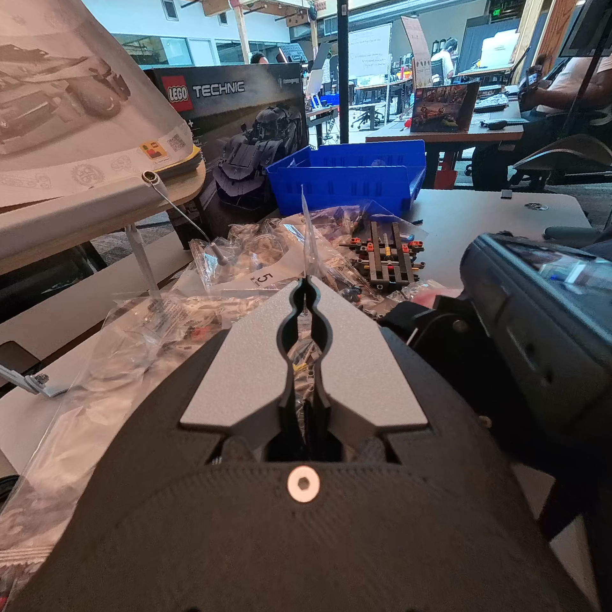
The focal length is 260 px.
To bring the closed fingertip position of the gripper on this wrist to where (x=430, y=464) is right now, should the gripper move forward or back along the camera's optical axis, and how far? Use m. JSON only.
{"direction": "back", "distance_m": 0.096}

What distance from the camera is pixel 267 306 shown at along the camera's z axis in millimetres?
108

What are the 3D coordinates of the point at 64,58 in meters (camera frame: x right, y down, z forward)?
(-0.202, -0.206, 0.214)

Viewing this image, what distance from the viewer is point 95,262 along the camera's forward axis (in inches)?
62.12

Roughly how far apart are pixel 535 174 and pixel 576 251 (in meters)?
1.84

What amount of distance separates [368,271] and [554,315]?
0.32 metres

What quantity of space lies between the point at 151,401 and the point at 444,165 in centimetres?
226.4

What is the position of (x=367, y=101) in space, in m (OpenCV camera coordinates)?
(1.172, -3.919, 4.929)

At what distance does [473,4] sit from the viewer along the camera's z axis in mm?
4615

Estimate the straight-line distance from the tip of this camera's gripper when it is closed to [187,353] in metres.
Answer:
0.18

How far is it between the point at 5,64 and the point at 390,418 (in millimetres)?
346

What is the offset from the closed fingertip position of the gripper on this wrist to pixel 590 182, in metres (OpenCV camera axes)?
(2.177, -0.931, 1.816)

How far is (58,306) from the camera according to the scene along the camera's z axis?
16.07 inches

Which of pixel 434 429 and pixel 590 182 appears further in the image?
pixel 590 182

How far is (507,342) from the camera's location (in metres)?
0.08

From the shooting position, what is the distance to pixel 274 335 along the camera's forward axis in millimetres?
92

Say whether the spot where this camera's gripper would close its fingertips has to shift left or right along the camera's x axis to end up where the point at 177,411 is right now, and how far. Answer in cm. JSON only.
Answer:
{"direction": "left", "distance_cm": 3.3}

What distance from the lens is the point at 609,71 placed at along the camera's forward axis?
1117 mm

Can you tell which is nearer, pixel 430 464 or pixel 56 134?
pixel 430 464

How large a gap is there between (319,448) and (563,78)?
201.8 centimetres

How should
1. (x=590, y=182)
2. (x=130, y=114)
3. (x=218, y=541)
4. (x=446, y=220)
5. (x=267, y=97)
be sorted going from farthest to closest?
(x=590, y=182) > (x=267, y=97) > (x=446, y=220) > (x=130, y=114) > (x=218, y=541)

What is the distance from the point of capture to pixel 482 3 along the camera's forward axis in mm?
4595

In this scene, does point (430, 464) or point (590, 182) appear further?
point (590, 182)

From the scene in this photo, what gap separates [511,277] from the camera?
3.24 inches

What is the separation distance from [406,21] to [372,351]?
230.9 centimetres

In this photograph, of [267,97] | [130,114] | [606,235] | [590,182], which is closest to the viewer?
[130,114]

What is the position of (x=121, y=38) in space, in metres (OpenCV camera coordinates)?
(-3.425, -4.985, 4.777)
